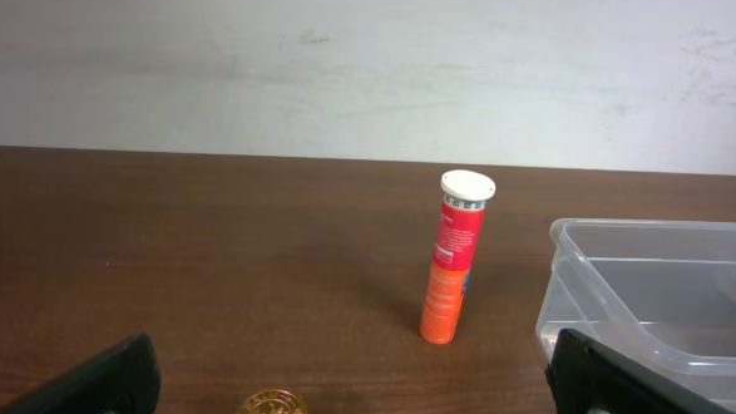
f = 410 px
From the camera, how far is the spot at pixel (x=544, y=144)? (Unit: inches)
I'd estimate 24.8 inches.
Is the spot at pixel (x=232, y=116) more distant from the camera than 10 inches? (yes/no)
Yes
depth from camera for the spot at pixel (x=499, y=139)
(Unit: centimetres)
I'd say 62.4 centimetres.
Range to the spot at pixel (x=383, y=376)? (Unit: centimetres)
I'd say 29.1 centimetres.
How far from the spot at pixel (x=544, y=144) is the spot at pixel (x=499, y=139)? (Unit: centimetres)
They're about 7.2 centimetres apart.
